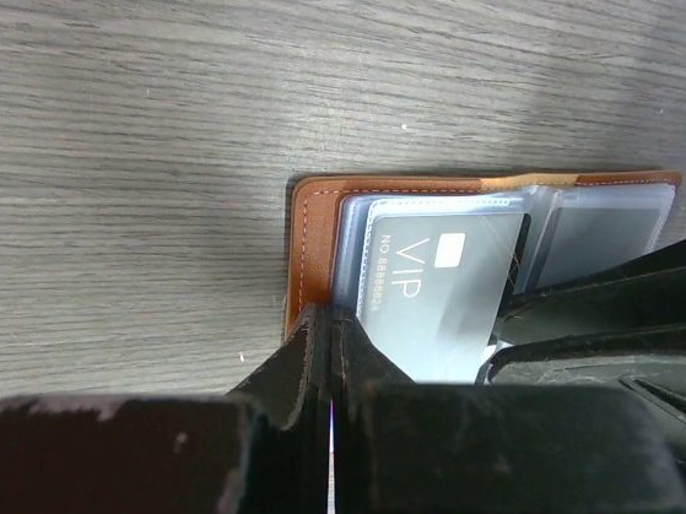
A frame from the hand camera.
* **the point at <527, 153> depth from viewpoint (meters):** 0.158
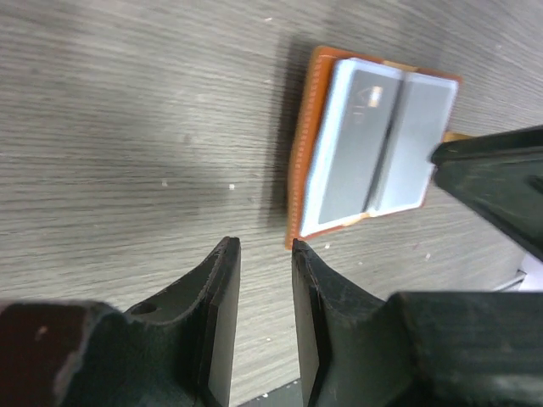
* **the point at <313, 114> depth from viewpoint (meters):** 0.161
